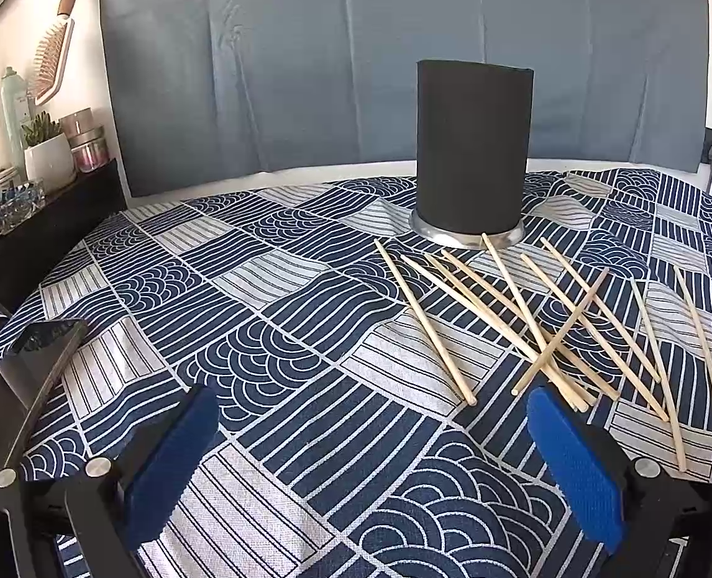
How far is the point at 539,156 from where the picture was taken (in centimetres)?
58.0

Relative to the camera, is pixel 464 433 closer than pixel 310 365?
Yes

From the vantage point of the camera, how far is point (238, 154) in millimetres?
544

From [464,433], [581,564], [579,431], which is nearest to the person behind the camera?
[579,431]

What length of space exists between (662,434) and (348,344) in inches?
7.79

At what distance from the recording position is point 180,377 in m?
0.21

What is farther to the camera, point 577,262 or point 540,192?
point 540,192

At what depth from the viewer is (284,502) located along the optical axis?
147 millimetres

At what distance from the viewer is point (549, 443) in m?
0.09

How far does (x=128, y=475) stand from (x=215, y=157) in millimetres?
564

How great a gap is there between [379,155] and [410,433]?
47.9cm

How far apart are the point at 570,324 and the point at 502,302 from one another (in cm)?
5.6

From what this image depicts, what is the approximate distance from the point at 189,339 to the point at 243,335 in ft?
0.13

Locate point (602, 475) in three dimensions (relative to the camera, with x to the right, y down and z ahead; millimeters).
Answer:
(52, 41, 62)

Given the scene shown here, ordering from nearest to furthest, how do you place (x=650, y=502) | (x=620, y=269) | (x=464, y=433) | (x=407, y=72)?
(x=650, y=502), (x=464, y=433), (x=620, y=269), (x=407, y=72)

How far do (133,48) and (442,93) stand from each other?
1.597 ft

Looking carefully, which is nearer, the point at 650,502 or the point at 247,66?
the point at 650,502

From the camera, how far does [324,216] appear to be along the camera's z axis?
413 millimetres

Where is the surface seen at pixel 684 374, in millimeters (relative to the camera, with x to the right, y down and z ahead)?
(214, 58, 178)

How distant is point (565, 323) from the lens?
21.7 cm

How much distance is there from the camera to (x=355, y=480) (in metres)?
0.16

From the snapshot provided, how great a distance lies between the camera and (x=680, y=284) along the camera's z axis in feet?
0.85

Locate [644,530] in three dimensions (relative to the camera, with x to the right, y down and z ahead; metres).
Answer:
(0.051, 0.044, 0.044)
